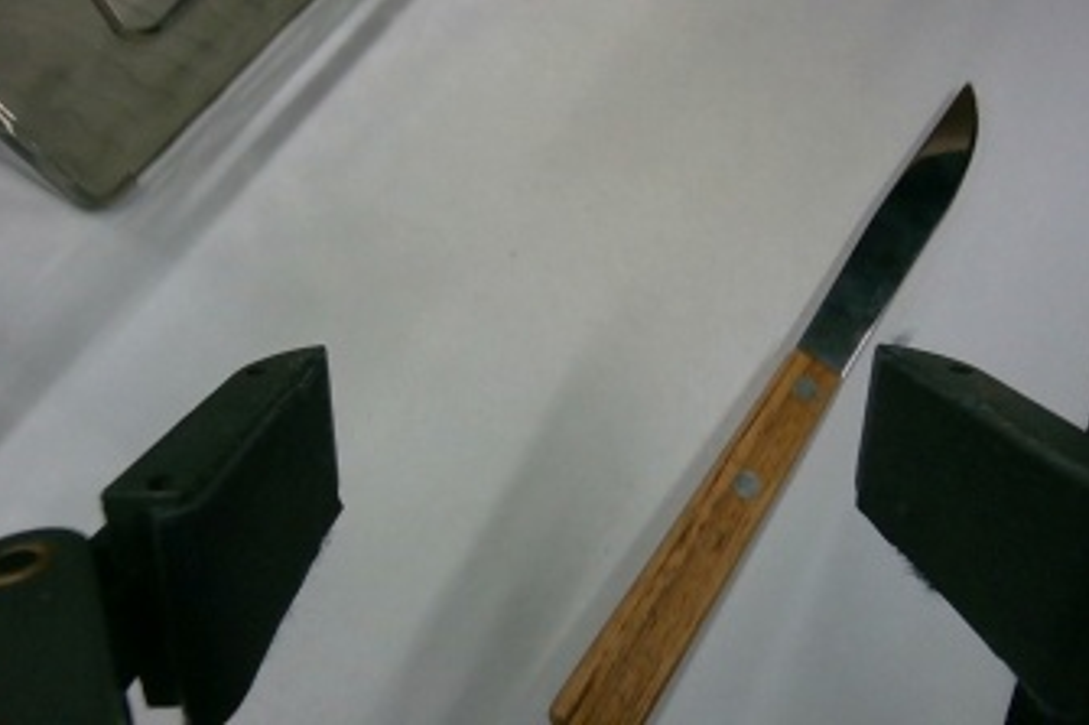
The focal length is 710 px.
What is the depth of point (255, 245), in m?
0.18
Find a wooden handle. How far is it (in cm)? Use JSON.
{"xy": [612, 690], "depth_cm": 13.6}
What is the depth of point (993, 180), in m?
0.20
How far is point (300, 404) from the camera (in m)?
0.09
